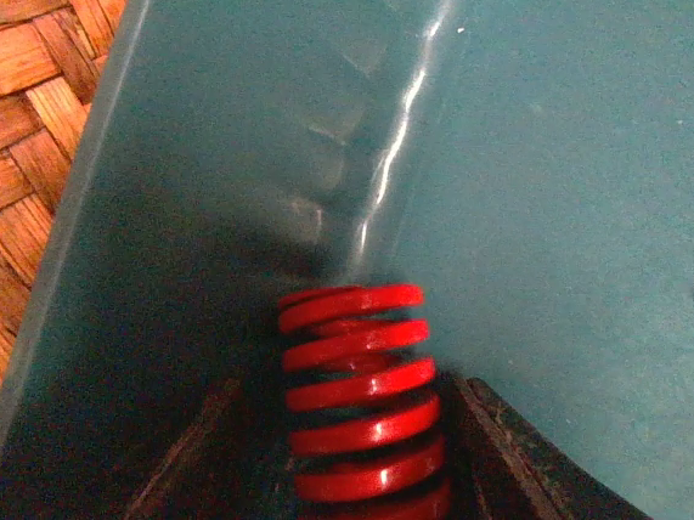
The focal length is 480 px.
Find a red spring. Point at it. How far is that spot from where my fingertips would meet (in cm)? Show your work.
Where the fingertips would meet: at (344, 400), depth ~ 9.5 cm
Red spring: at (383, 385), depth ~ 7.5 cm
Ahead = object depth - fingertip depth = 7.5 - 9.5 = -2.0 cm
Right of the fingertips ~ 0.6 cm
Down from the fingertips ~ -1.0 cm
Straight-line distance = sqrt(ahead**2 + right**2 + down**2) = sqrt((-2.0)**2 + 0.6**2 + (-1.0)**2) = 2.3 cm
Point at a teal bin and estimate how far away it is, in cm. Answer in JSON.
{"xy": [477, 119], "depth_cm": 9.8}
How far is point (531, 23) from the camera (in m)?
0.097
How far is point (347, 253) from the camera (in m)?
0.097
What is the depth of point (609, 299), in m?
0.083
